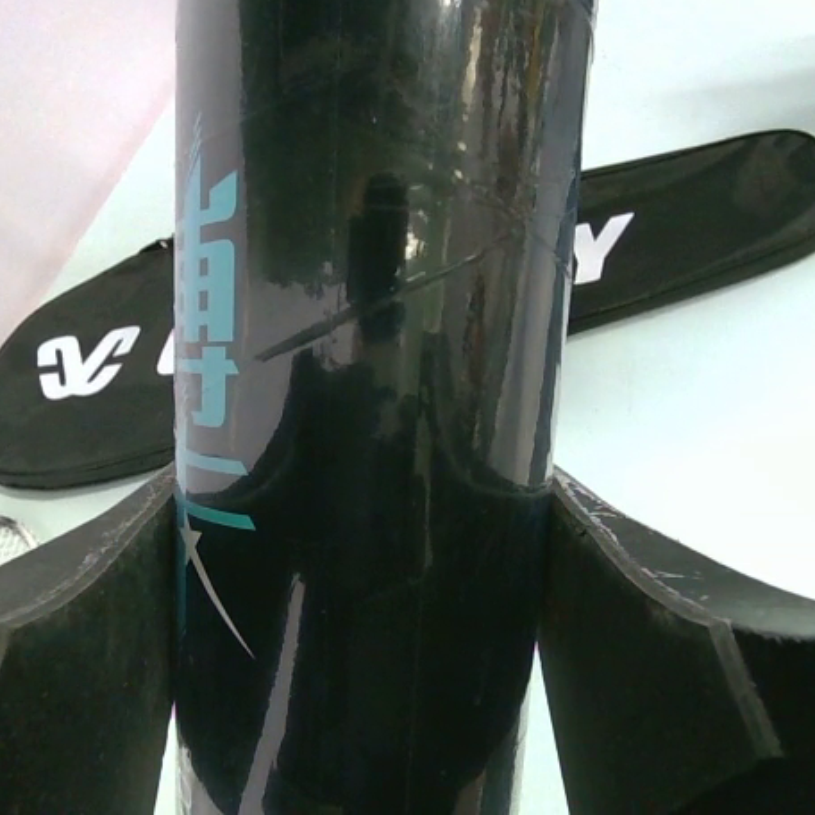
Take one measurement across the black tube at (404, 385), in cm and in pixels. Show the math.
Physical span ≈ 6.0 cm
Edges: (177, 383), (552, 387)
Apparent span = √((552 - 177)² + (387 - 383)²) = 375 px
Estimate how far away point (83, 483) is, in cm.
53.7
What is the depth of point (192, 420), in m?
0.109
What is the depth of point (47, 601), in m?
0.079
